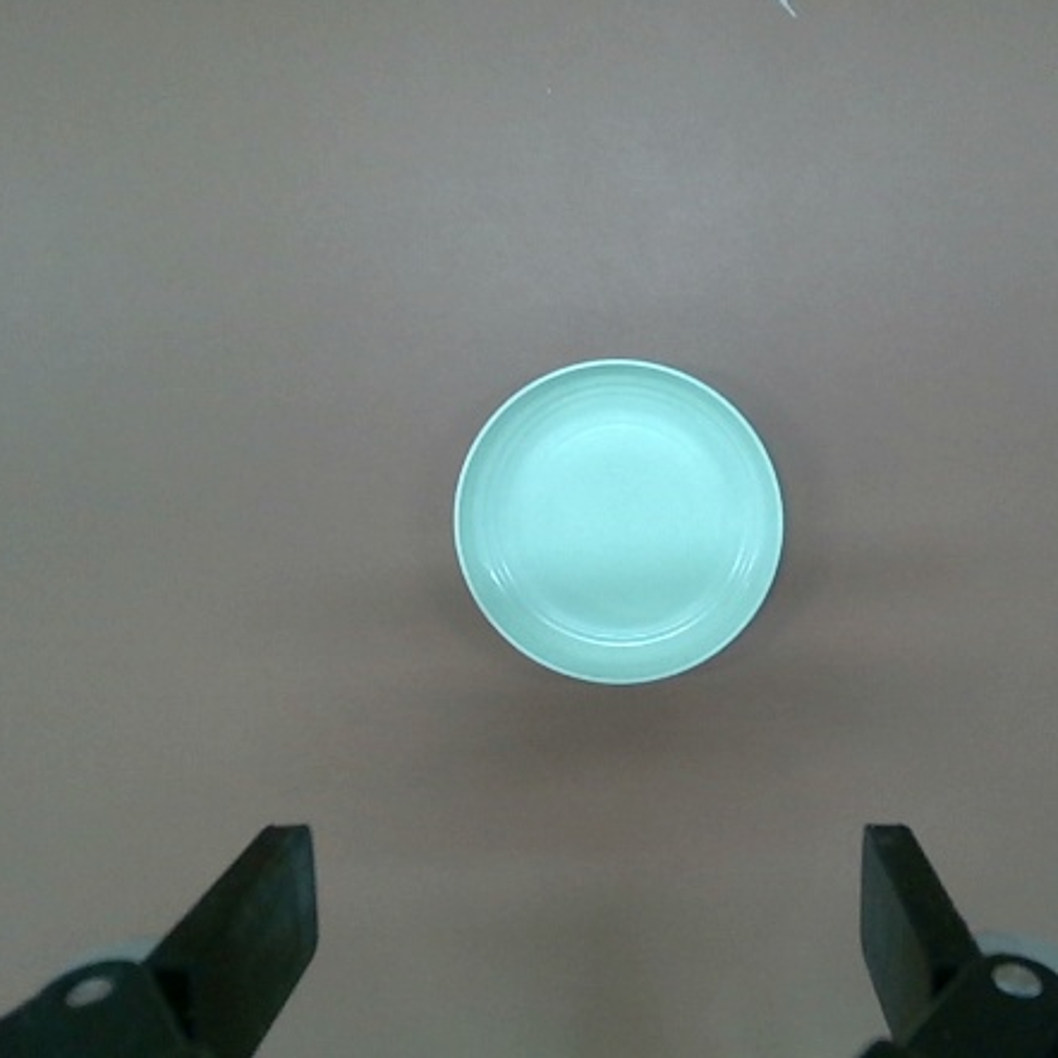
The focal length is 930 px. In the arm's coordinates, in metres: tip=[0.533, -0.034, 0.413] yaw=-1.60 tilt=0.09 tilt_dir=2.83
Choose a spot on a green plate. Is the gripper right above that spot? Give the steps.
Green plate: at (618, 496)
Spot straight below the gripper: (648, 480)
Gap right in the image ~ -0.019 m
Gap up in the image ~ -0.010 m
Image right, in the arm's axes = (cos(yaw), sin(yaw)) = (cos(-1.60), sin(-1.60)) = (-0.029, -1.000)
Image up, in the arm's axes = (-sin(yaw), cos(yaw)) = (1.000, -0.029)
Move = gap right * image right + gap up * image up = -0.019 * (-0.029, -1.000) + (-0.010) * (1.000, -0.029) = (-0.009, 0.019) m
Target = tip + move = (0.533, -0.034) + (-0.009, 0.019) = (0.524, -0.015) m
Length of the move = sqrt((-0.009)**2 + 0.019**2) = 0.021 m
Lined up (within 0.02 m)? 0.021 >= 0.02, so no
